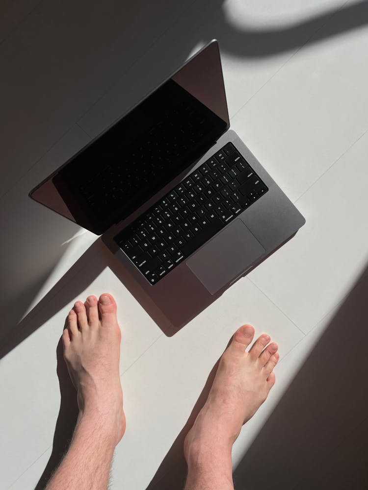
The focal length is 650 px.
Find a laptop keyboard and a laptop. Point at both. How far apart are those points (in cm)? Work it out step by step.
Laptop keyboard: at (190, 213), depth ≈ 112.8 cm
Laptop: at (176, 192), depth ≈ 113.0 cm
Gap across the image ≈ 4.3 cm
Depth gap = 113.0 - 112.8 = 0.2 cm
Straight-line distance = √(gap across the image² + depth gap²) = √(4.3² + 0.2²) = 4.3 cm
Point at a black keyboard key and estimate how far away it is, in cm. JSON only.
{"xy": [202, 236], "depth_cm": 113.3}
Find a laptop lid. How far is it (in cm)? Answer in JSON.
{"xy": [142, 147], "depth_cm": 101.7}
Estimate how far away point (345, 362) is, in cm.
117.1
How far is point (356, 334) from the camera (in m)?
1.169
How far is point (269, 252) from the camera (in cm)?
115.5
